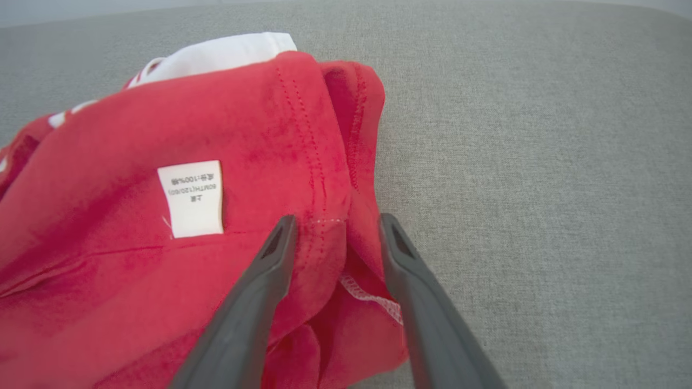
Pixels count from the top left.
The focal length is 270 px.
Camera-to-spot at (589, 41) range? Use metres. 0.210 m
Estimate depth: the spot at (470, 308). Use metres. 0.130 m
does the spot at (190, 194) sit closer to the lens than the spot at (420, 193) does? yes
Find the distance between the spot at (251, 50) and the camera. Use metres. 0.159 m
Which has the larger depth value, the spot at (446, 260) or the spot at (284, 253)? the spot at (446, 260)
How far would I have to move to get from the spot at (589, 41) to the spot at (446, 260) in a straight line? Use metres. 0.240 m
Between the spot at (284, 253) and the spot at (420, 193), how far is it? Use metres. 0.094 m
